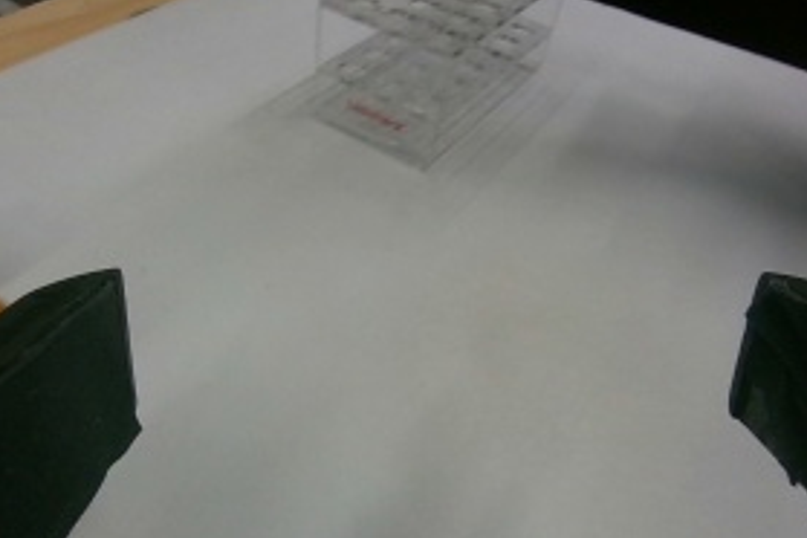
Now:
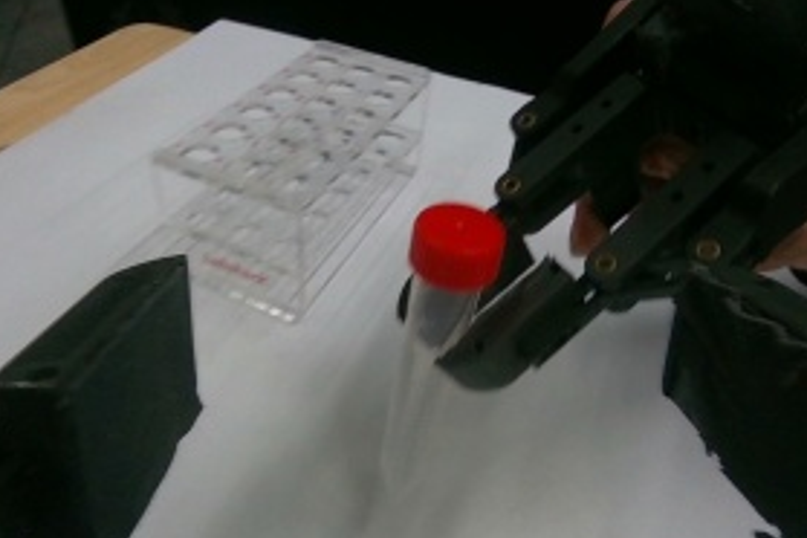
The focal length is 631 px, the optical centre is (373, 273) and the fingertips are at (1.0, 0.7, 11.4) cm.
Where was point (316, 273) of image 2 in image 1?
[443, 135]
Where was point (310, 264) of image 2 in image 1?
[442, 123]
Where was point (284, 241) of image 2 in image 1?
[428, 94]
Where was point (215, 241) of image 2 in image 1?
[362, 90]
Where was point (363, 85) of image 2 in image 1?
out of view
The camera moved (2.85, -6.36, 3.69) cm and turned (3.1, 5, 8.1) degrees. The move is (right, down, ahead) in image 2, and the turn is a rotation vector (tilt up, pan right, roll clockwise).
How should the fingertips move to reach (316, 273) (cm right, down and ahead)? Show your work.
Match in image 1: (443, 135)
Lens distortion: small
With the camera's turn undone = (443, 135) rotated by (-3.1, -5, -8.1) degrees = (370, 166)
Parallax in y = 166 - 273 = -107 px
Pixels from centre = 166 - 273 = -107 px
Depth = (focal length · move down - pixels from centre · move ahead) / parallax = (631 · (-6.36) - (-107) · 3.69) / (-107) = (-4013.16 - (-394.83)) / (-107) = -3618.33 / (-107) = 33.8 cm
Right of the camera = (x - centre x) · depth / focal length = (316 - 373) · 33.8 / 631 = -3.1 cm
Down from the camera = (y - centre y) · depth / focal length = (273 - 273) · 33.8 / 631 = 0.0 cm
Offset = (right, down, depth) - fingertips = (-3.1, 0.0, 33.8) - (1.0, 0.7, 11.4) = (-4.1, -0.7, 22.4) cm
Is that point where the fingertips would close? no
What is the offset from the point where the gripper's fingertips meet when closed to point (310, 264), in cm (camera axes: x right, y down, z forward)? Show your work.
Match in image 1: (442, 123)
Lens distortion: small
With the camera's turn undone = (442, 123) rotated by (-3.1, -5, -8.1) degrees = (367, 155)
Parallax in y = 155 - 264 = -109 px
Pixels from centre = 155 - 273 = -118 px
Depth = (focal length · move down - pixels from centre · move ahead) / parallax = (631 · (-6.36) - (-118) · 3.69) / (-109) = (-4013.16 - (-435.42)) / (-109) = -3577.74 / (-109) = 32.8 cm
Right of the camera = (x - centre x) · depth / focal length = (310 - 373) · 32.8 / 631 = -3.3 cm
Down from the camera = (y - centre y) · depth / focal length = (264 - 273) · 32.8 / 631 = -0.5 cm
Offset = (right, down, depth) - fingertips = (-3.3, -0.5, 32.8) - (1.0, 0.7, 11.4) = (-4.3, -1.2, 21.4) cm
Is that point where the fingertips would close? no
